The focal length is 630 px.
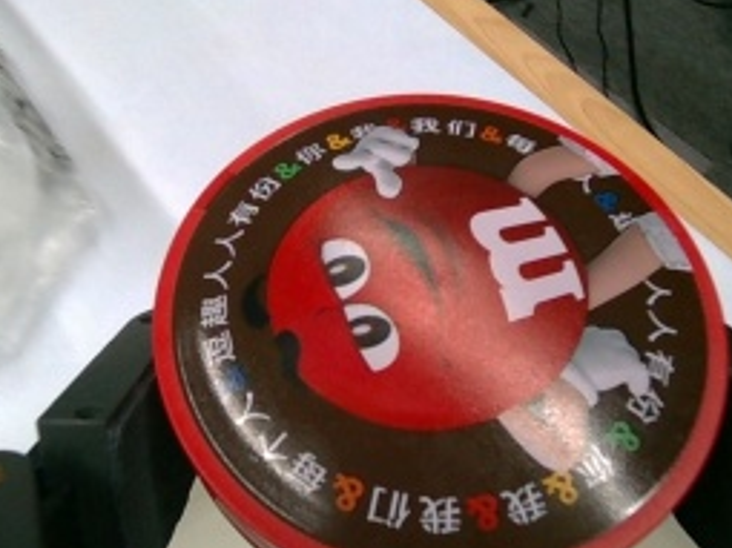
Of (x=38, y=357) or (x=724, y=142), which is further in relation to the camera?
(x=724, y=142)

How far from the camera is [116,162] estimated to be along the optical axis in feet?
0.996

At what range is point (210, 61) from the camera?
1.128 feet

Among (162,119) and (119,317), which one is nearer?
(119,317)

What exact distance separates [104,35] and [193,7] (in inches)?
2.11

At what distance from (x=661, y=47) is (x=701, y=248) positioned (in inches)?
51.30

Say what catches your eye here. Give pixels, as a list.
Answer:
- tin [440,380]

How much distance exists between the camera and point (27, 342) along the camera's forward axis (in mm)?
253

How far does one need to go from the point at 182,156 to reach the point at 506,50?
0.670 feet

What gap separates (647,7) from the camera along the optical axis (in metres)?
1.472

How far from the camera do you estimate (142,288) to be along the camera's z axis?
0.270m

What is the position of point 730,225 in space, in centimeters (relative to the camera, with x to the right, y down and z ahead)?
(18.6, -2.5, 32.0)

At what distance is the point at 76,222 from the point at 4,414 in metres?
0.091

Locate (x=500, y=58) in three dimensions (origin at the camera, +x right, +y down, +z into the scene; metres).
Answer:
(0.080, -0.127, 0.373)

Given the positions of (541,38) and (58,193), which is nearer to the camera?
(58,193)

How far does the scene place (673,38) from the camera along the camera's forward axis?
1.418m

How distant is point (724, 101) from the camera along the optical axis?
4.348 feet

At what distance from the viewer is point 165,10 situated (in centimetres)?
36.4
